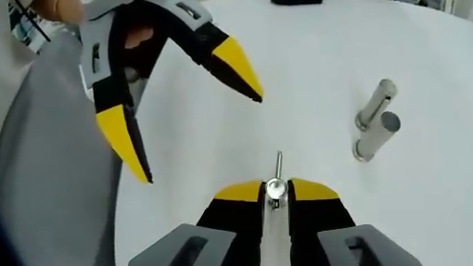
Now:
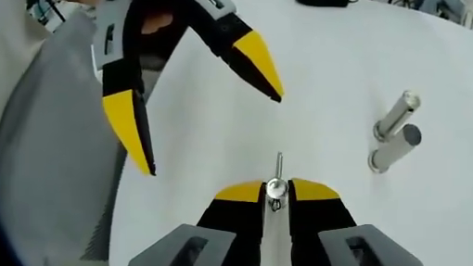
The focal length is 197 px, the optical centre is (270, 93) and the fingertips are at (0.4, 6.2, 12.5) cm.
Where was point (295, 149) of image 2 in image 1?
[283, 146]
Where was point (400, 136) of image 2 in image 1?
[379, 124]
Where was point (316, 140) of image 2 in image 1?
[301, 135]
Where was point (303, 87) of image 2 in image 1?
[283, 86]
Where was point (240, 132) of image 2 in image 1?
[229, 134]
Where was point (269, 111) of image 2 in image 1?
[254, 112]
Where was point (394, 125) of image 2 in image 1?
[375, 114]
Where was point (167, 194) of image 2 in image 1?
[165, 198]
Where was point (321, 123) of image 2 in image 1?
[304, 119]
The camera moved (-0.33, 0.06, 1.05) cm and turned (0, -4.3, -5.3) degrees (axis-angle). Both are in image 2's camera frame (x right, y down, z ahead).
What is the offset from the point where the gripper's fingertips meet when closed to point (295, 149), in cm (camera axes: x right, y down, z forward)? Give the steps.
Match in image 1: (283, 146)
Lens distortion: small
Without the rotation = (283, 146) rotated by (0, 4.3, 5.3) degrees = (293, 148)
Parallax in x = 293 − 295 = -2 px, too small to triangulate
Depth by eye ≈ 18.5 cm
Right of the camera ≈ 2.4 cm
Down from the camera ≈ 5.4 cm
From the fingertips = (right, down, depth) − fingertips = (2.4, 5.4, 18.5) − (0.4, 6.2, 12.5) = (2.0, -0.8, 6.0) cm
Would closing now pinch that exact spot? no
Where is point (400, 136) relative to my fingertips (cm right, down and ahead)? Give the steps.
Match in image 1: (379, 124)
Lens distortion: too large to triangulate
Depth by eye ≈ 12.4 cm
Right of the camera ≈ 9.9 cm
Down from the camera ≈ 3.3 cm
From the fingertips = (right, down, depth) − fingertips = (9.9, 3.3, 12.4) − (0.4, 6.2, 12.5) = (9.5, -2.9, -0.1) cm
Would closing now pinch that exact spot? no
